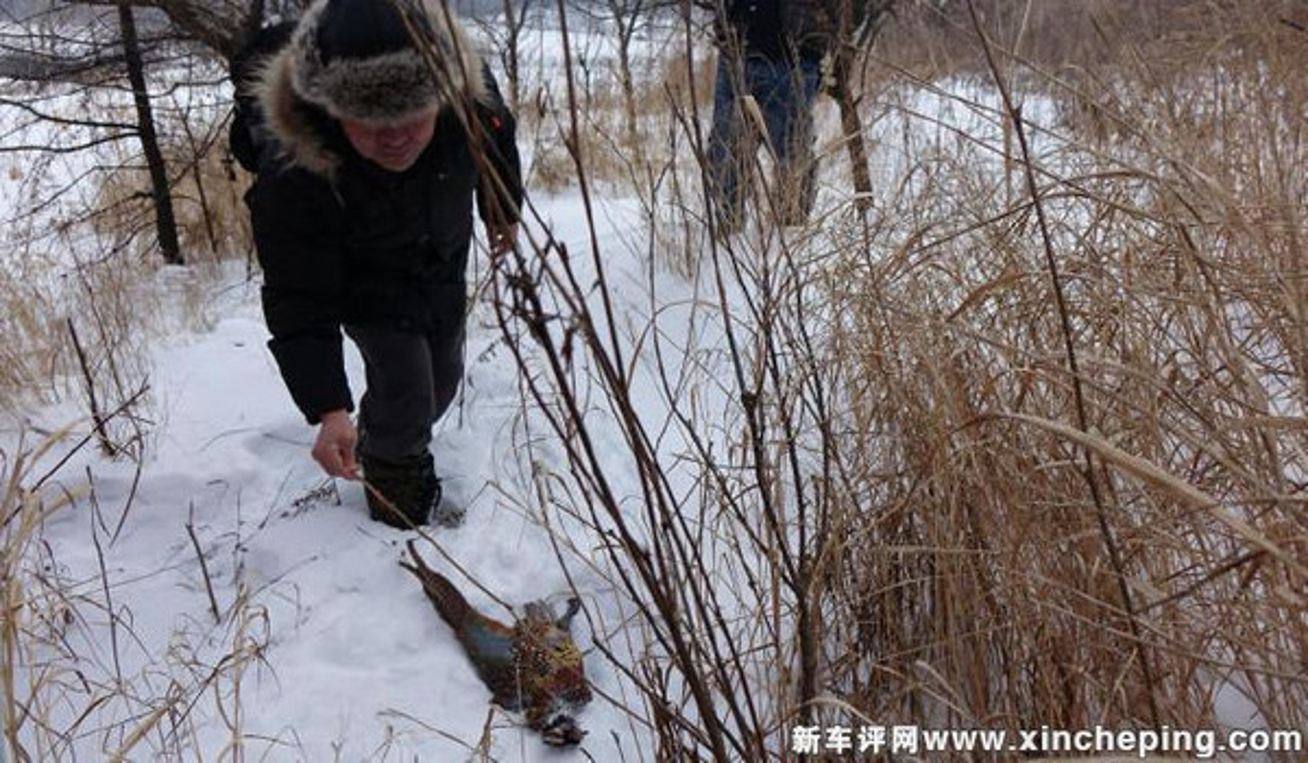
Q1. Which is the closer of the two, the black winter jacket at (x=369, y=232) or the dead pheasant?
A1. dead pheasant

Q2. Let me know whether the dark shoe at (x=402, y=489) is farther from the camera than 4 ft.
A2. yes

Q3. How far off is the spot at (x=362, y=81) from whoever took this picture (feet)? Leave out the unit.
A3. 7.3

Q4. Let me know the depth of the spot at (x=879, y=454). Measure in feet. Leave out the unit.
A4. 6.8

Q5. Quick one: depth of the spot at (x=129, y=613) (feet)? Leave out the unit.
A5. 7.5

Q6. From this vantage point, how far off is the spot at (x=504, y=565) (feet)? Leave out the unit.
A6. 8.2

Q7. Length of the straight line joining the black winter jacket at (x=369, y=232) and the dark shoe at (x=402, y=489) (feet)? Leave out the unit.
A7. 2.0

